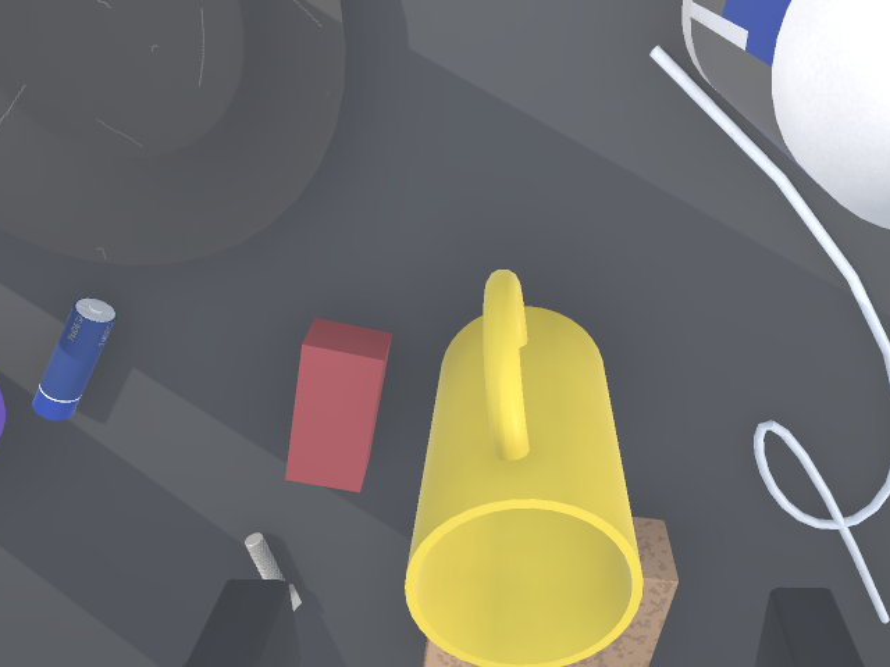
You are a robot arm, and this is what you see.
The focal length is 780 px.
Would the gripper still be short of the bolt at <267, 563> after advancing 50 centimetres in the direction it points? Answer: No.
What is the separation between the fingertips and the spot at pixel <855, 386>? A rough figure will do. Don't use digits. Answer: Twenty-five centimetres.
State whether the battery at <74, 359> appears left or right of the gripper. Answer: Left.
